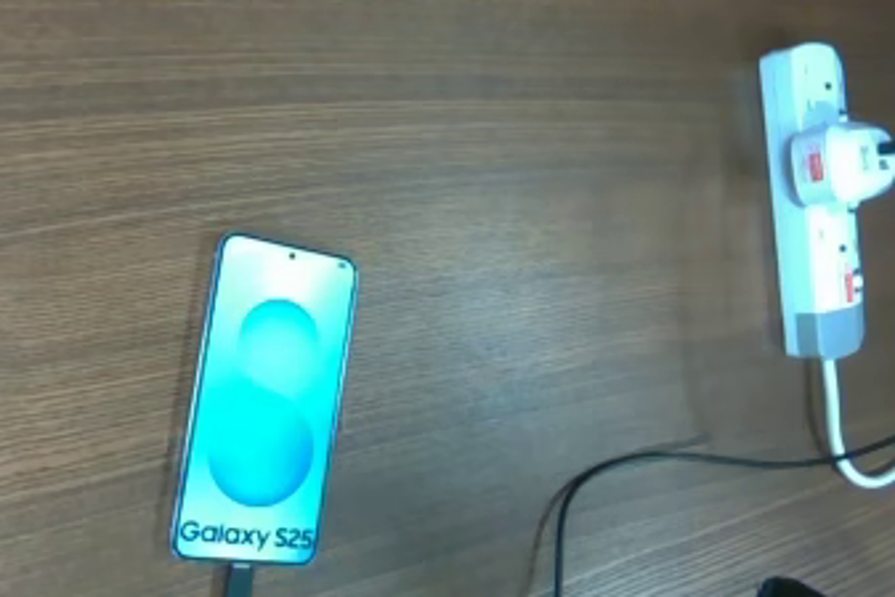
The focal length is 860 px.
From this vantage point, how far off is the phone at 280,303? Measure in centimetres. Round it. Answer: About 39 centimetres from the camera.
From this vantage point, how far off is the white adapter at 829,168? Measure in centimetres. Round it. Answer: About 52 centimetres from the camera.
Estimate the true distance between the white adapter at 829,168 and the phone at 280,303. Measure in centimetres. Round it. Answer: roughly 36 centimetres
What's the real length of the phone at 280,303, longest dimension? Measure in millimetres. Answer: I make the phone at 280,303 about 144 millimetres.
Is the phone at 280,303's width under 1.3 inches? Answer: no
